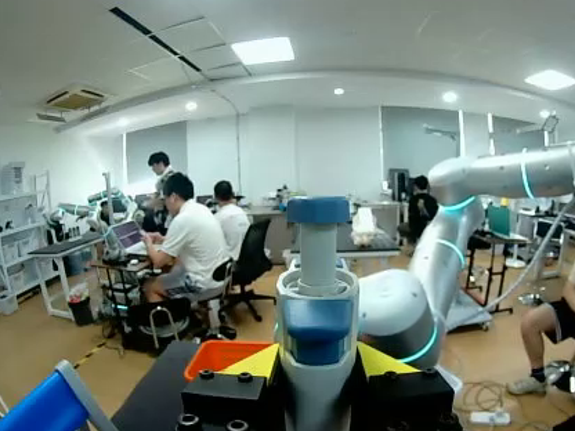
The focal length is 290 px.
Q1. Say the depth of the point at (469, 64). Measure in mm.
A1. Approximately 2782 mm.

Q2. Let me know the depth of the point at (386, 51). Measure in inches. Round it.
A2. Roughly 112 in from the viewpoint.

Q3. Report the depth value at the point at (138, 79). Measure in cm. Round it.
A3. It's about 307 cm away.

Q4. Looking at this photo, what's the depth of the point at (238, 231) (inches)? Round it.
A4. It's roughly 97 in from the lens.

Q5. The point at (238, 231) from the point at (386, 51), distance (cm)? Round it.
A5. 254 cm

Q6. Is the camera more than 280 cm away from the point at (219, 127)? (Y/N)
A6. Y

